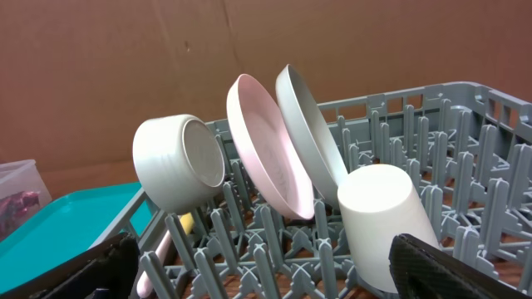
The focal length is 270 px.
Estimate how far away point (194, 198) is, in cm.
27.6
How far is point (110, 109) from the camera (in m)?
0.674
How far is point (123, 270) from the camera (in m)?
0.085
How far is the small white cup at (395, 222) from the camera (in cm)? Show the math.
Real size ≈ 6.2 cm
Endpoints: (348, 243), (424, 210)
Apparent size = √((424 − 348)² + (243 − 210)²) = 83 px
Depth = focal length × real size ÷ apparent size = 270 × 6.2 ÷ 83 = 20.2 cm
